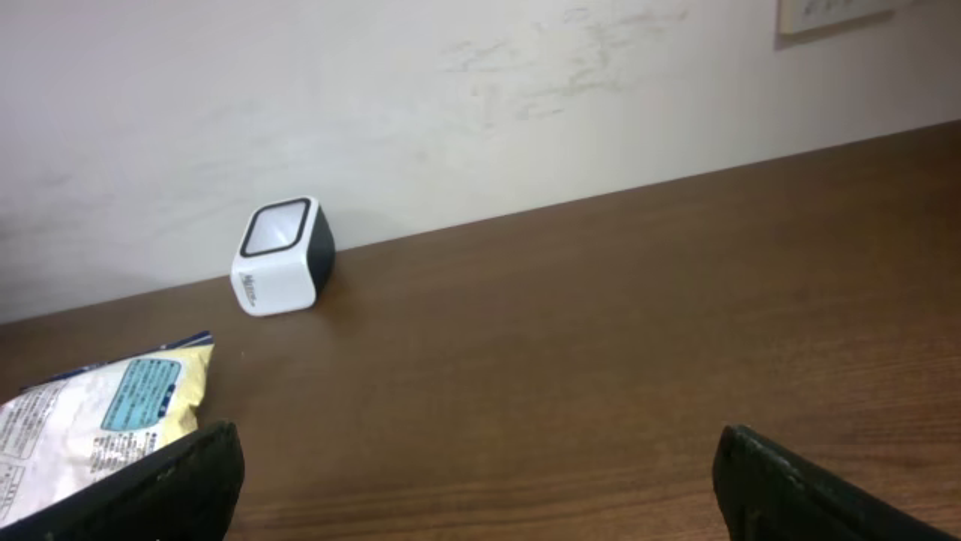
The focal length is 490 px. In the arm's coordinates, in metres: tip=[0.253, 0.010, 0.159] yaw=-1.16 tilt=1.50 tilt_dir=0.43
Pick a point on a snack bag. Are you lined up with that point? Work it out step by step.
Snack bag: at (111, 411)
Where the gripper would land if lowered straight down: below the picture
Gap right in the picture ≈ -0.284 m
Gap up in the picture ≈ 0.173 m
Picture right, in the arm's axes = (cos(yaw), sin(yaw)) = (cos(-1.16), sin(-1.16)) = (0.399, -0.917)
Picture up, in the arm's axes = (-sin(yaw), cos(yaw)) = (0.917, 0.399)
Move = gap right * picture right + gap up * picture up = -0.284 * (0.399, -0.917) + 0.173 * (0.917, 0.399) = (0.045, 0.329) m
New position = tip + move = (0.253, 0.010) + (0.045, 0.329) = (0.298, 0.339) m
Distance to move = sqrt(0.045^2 + 0.329^2) = 0.332 m
Lined up (within 0.02 m)? 0.332 >= 0.02, so no
